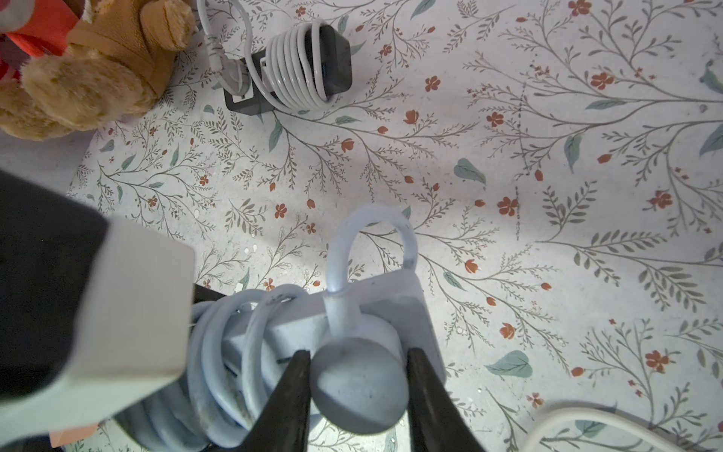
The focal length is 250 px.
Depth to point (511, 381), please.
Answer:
0.208 m
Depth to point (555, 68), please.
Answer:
0.239 m
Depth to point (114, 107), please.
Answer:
0.289 m
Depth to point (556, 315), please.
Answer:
0.207 m
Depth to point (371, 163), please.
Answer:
0.275 m
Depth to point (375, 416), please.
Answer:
0.081 m
